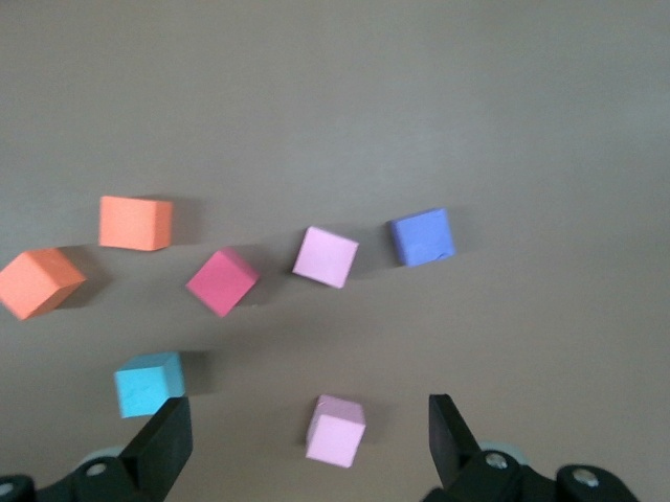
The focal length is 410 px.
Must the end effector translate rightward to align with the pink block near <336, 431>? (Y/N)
Y
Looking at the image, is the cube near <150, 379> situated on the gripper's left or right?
To line up with the cube near <150, 379>, the gripper must shift left.
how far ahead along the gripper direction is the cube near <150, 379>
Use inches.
Looking down the gripper's axis, the fingertips are behind the cube near <150, 379> by 13 in.
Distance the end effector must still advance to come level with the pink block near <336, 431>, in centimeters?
The pink block near <336, 431> lies ahead of the gripper tips, along the gripper axis, by 33 cm.
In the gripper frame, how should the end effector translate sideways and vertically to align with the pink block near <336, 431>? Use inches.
The alignment correction needed for the pink block near <336, 431> in the gripper's frame is 1 in to the right and 8 in down.
